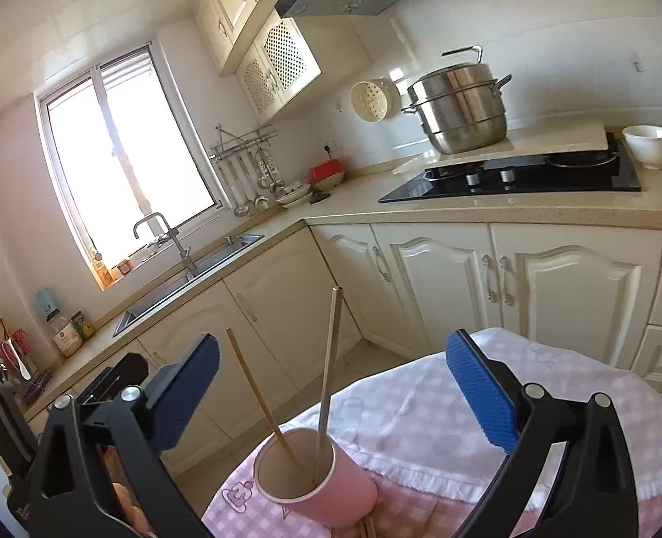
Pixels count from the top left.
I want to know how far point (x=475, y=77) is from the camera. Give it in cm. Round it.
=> Roughly 55 cm
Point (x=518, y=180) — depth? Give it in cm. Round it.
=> Roughly 55 cm
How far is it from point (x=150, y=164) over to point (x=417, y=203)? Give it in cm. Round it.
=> Roughly 152 cm
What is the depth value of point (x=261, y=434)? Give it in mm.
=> Roughly 1189 mm
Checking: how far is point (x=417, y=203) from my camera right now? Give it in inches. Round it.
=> Roughly 29 in
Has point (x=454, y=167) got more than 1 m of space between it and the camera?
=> No
